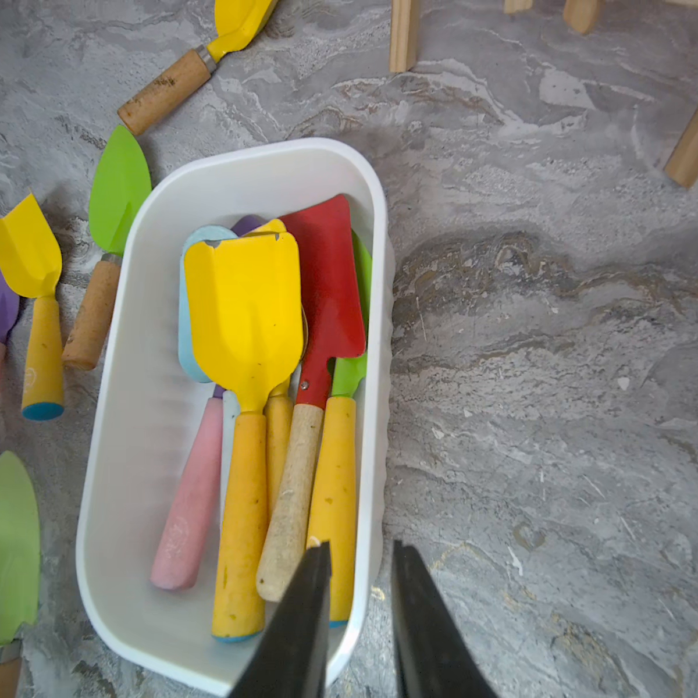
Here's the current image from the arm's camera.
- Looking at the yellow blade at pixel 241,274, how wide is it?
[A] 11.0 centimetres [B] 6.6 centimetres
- B
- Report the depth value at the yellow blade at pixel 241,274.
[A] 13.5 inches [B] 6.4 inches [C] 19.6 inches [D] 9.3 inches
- D
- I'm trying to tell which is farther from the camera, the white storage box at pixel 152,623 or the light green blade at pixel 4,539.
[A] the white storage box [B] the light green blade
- B
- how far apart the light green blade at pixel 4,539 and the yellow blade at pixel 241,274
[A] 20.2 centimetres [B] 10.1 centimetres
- A
